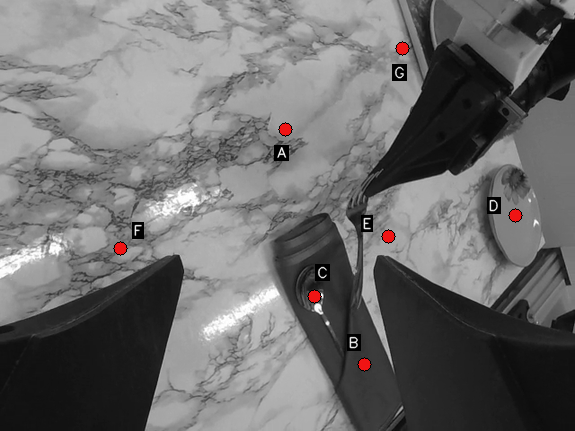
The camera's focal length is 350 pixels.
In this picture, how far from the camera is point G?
about 0.563 m
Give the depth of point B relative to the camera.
about 0.417 m
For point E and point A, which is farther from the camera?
point E
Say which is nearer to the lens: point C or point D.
point C
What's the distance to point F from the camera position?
about 0.303 m
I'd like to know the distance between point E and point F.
about 0.343 m
